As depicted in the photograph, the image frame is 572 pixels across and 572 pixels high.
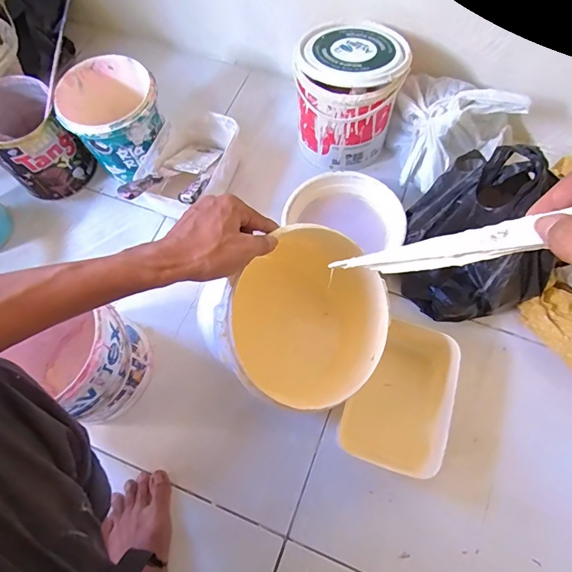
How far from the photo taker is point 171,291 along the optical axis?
2.262 feet

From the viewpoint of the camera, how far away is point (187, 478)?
596 millimetres

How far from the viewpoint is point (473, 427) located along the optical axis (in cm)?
59.9

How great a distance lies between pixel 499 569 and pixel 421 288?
394 mm

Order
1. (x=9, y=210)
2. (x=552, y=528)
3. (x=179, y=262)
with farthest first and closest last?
(x=9, y=210) > (x=552, y=528) > (x=179, y=262)

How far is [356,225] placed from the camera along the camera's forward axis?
28.51 inches

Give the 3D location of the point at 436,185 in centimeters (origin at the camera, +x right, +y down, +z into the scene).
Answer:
(23.1, -15.5, 61.6)

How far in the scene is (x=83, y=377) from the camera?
472mm

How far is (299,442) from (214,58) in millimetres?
832

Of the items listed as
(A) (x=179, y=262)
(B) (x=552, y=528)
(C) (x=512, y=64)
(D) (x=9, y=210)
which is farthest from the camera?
(D) (x=9, y=210)

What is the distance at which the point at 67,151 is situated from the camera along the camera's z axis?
72.0cm

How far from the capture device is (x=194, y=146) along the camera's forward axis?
0.797 m

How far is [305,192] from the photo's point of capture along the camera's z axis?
2.360ft

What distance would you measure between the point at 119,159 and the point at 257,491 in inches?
23.74

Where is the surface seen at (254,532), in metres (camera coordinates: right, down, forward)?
(-0.044, 0.348, 0.567)

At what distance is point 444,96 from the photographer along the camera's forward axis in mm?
655

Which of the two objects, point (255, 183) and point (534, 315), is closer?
point (534, 315)

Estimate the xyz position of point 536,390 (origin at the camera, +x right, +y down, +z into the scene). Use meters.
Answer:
(0.397, 0.165, 0.636)

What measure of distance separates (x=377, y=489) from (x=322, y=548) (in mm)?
110

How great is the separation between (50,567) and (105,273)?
22.9 centimetres

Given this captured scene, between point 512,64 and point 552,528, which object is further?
point 512,64

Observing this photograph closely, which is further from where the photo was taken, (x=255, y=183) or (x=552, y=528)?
(x=255, y=183)

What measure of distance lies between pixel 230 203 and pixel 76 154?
0.515m
